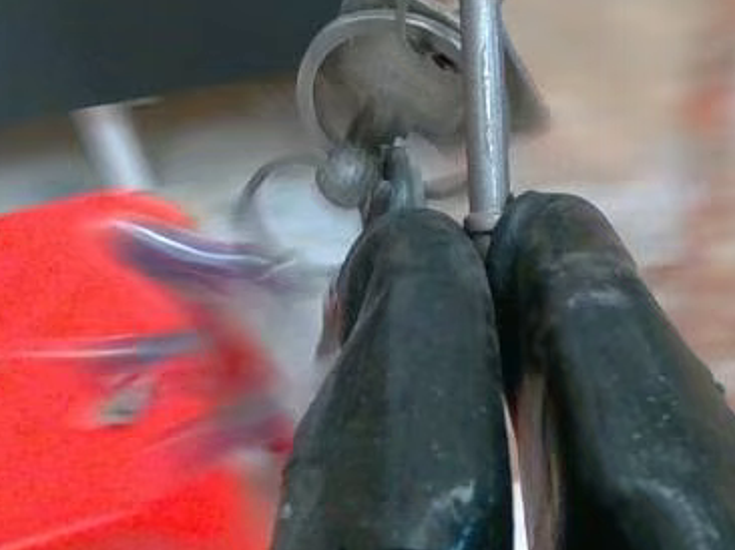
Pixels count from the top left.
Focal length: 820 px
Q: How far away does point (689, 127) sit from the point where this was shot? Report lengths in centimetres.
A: Approximately 42.5 cm.
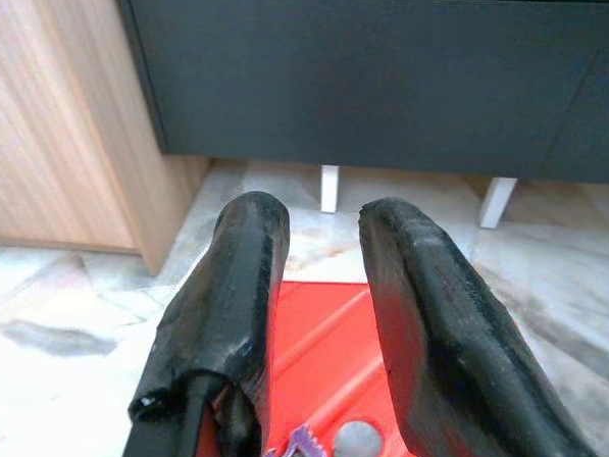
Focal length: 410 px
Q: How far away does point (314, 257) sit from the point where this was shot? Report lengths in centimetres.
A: Approximately 98.7 cm.
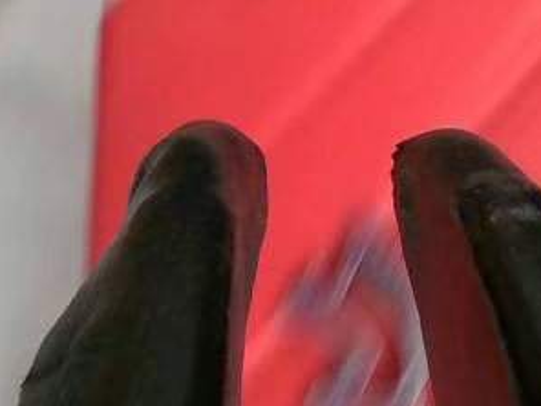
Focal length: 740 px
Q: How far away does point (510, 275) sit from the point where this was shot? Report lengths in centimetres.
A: Approximately 6.4 cm.
